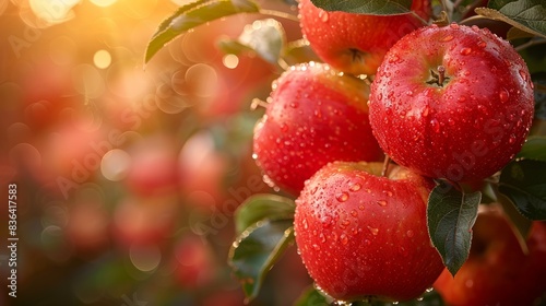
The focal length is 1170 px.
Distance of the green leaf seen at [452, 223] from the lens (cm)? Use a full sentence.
From where the picture was taken, the green leaf seen at [452, 223] is about 55.9 centimetres away.

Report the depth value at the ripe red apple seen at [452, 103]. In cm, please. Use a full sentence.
The distance between the lens and the ripe red apple seen at [452, 103] is 54.3 centimetres.

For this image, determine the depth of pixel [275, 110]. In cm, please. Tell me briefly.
Looking through the camera, pixel [275, 110] is about 65.9 centimetres away.

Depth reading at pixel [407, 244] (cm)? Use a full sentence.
The estimated depth of pixel [407, 244] from the camera is 57.8 centimetres.

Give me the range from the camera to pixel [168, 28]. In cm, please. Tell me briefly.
Measured from the camera, pixel [168, 28] is 63.6 centimetres away.

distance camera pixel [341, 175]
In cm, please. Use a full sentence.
From where the picture was taken, pixel [341, 175] is about 59.3 centimetres away.

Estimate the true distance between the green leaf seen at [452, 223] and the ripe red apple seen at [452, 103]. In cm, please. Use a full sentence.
The actual distance between the green leaf seen at [452, 223] and the ripe red apple seen at [452, 103] is close to 5.9 centimetres.

